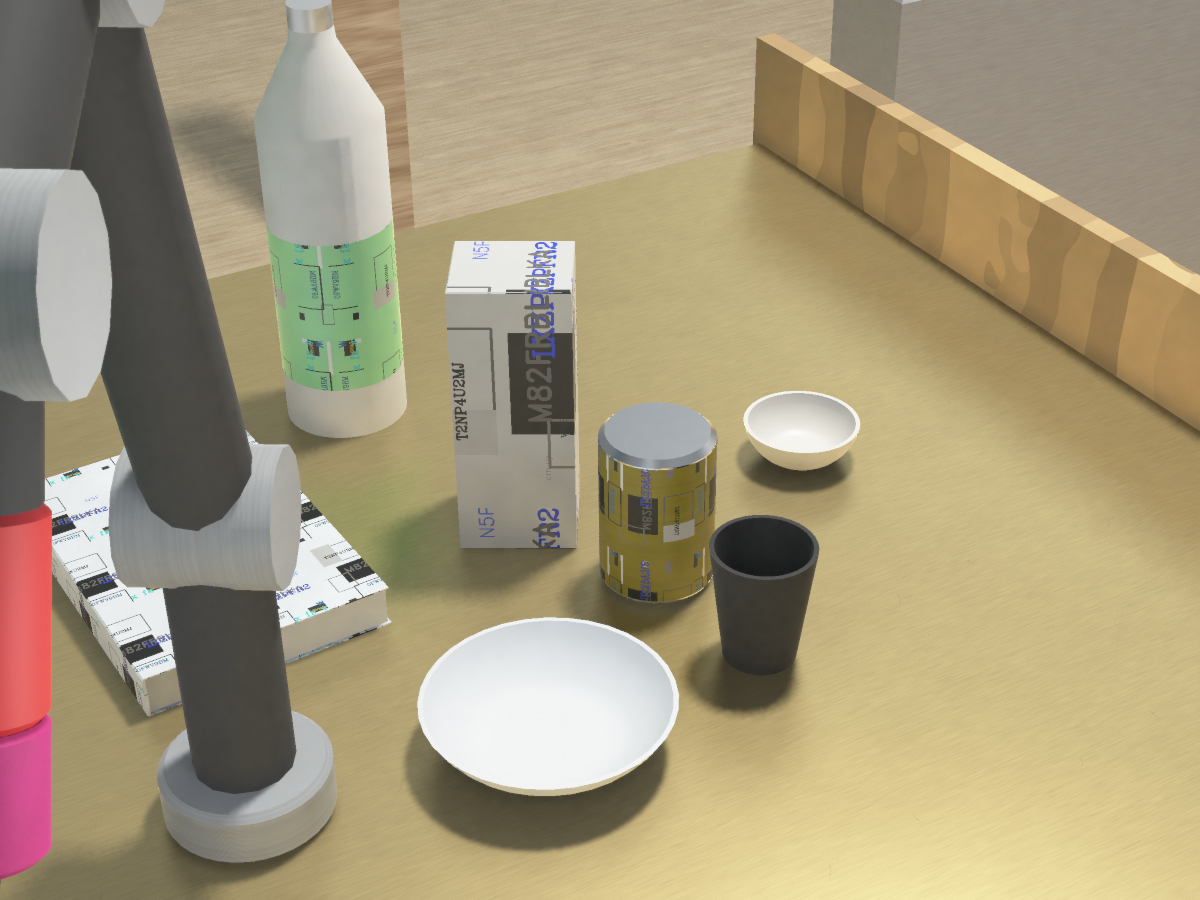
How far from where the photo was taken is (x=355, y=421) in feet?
4.496

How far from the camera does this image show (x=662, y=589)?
1.198m

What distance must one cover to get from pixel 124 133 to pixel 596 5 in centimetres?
334.7

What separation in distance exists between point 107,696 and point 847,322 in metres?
0.665

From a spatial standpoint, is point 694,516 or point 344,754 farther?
point 694,516

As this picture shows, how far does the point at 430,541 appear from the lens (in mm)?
1268

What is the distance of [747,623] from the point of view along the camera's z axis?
1.124 m

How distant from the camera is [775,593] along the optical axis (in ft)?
3.627

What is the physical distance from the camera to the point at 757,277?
5.170 feet

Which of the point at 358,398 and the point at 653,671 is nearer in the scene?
the point at 653,671

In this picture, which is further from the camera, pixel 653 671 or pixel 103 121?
pixel 653 671

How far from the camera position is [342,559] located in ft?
3.953

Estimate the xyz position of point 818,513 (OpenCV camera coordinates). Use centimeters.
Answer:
(14.8, 4.3, 129.1)

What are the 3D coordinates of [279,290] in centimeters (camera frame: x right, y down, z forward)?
(-22.4, -11.2, 133.1)

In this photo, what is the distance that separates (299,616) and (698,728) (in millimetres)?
252

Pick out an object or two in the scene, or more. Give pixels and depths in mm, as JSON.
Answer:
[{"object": "can", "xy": [656, 501], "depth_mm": 1161}, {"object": "bottle", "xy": [330, 233], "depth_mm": 1287}]

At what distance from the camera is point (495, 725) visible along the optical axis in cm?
110.8

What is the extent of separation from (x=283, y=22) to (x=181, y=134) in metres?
0.572
